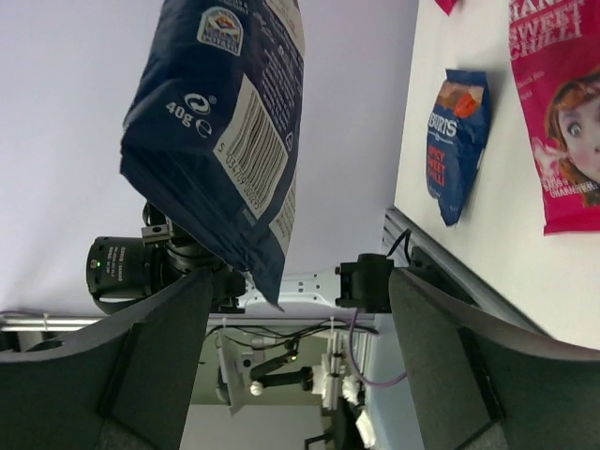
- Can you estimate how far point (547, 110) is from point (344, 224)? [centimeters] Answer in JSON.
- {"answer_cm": 59.7}
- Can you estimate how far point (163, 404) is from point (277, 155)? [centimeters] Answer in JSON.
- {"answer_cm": 12.0}
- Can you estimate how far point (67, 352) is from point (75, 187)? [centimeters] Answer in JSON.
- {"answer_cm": 85.7}
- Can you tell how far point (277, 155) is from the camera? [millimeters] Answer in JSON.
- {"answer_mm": 181}
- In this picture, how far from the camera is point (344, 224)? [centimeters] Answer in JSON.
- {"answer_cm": 85.8}
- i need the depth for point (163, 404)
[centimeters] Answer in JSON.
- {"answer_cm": 9.9}
